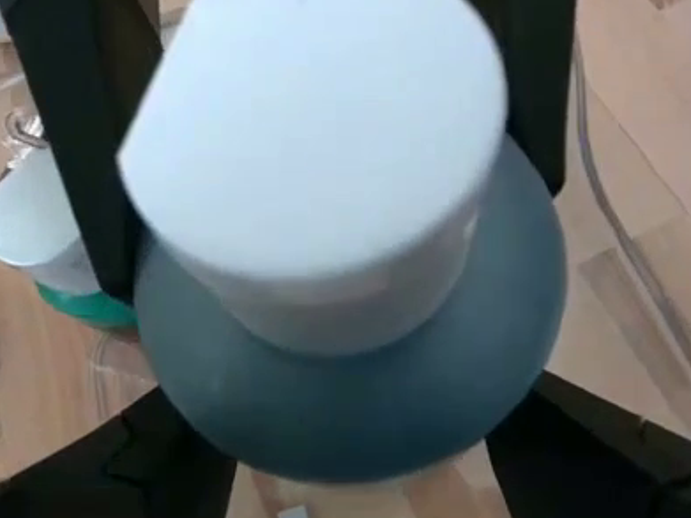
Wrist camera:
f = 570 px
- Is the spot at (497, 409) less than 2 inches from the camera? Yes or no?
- No.
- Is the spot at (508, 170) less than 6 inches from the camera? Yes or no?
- Yes.
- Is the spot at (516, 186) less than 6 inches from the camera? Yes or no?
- Yes.
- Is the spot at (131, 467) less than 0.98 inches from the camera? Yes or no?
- No.
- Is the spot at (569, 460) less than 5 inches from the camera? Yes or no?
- Yes.
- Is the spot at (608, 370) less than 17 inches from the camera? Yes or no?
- Yes.
